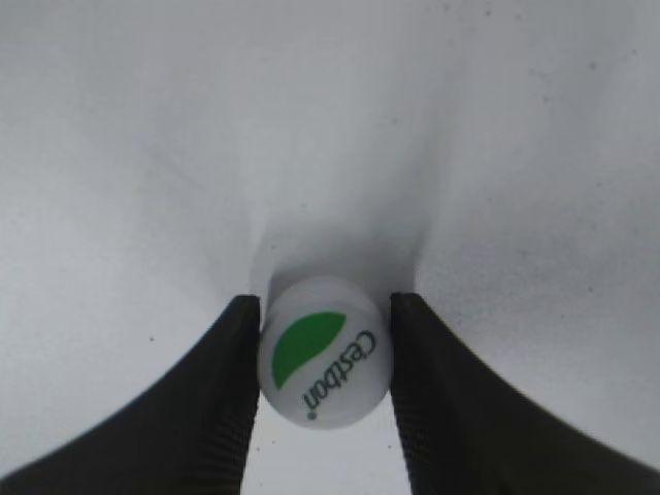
<question>The cap at <323, 352> is how far from the camera?</question>
<answer>approximately 106 mm</answer>
<question>What's the camera depth reading for the surface at <326, 314>?</question>
<answer>approximately 104 mm</answer>
<question>What's the camera depth reading for the surface at <73, 170>?</question>
<answer>approximately 114 mm</answer>
<question>Which one is deeper in the image, the surface at <74, 233> or the surface at <102, 433>?</question>
<answer>the surface at <74, 233></answer>
<question>Relative to the surface at <130, 71>, how far back does the surface at <356, 463> sit?</question>
<answer>approximately 25 mm</answer>
<question>Can you tell how far the surface at <260, 312> is from the camera?</question>
<answer>approximately 115 mm</answer>
